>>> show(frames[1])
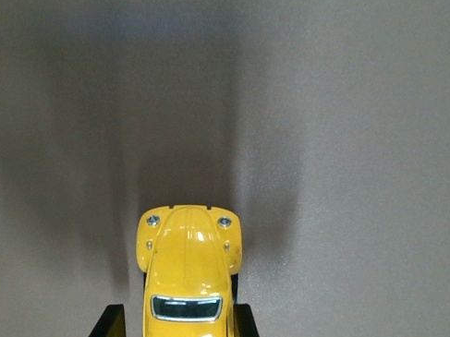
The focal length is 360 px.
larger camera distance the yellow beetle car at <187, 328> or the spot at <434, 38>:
the spot at <434, 38>
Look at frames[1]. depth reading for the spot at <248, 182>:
16.9 centimeters
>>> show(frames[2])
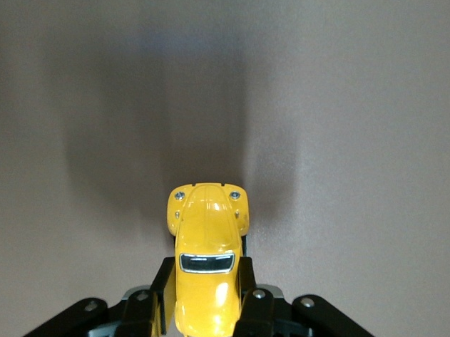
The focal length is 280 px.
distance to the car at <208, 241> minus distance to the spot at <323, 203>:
-3.0 centimeters
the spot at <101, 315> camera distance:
10.6 centimeters
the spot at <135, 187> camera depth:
17.1 centimeters
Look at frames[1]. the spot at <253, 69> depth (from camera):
16.2 centimeters
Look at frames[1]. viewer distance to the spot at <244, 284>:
17.6 centimeters
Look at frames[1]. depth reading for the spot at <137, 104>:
16.2 centimeters
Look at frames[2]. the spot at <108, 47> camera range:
15.6 centimeters
